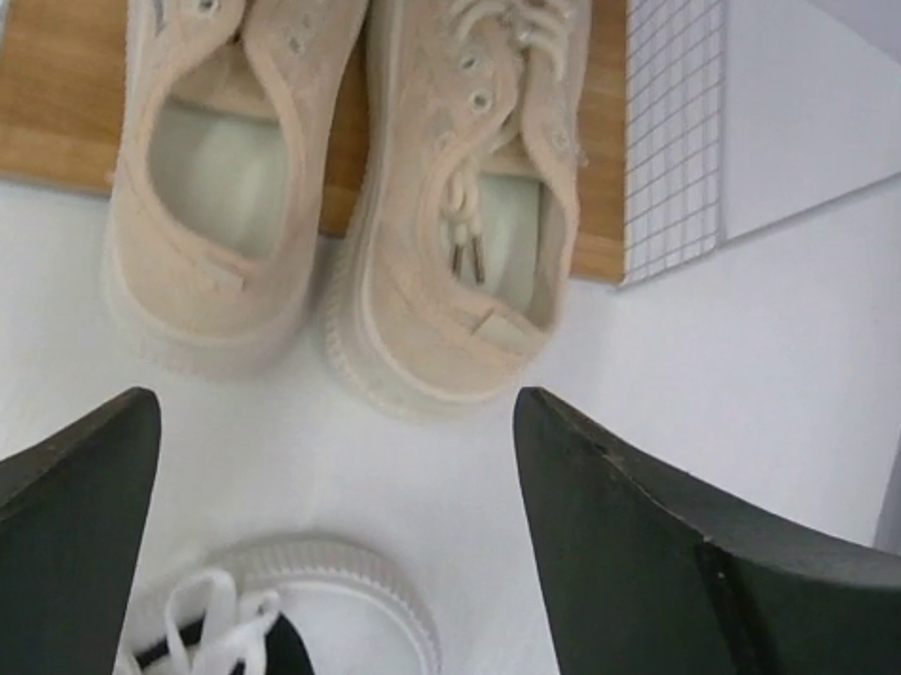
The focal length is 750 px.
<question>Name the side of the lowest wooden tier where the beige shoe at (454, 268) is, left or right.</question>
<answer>right</answer>
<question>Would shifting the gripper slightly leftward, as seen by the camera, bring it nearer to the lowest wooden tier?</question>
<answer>yes</answer>
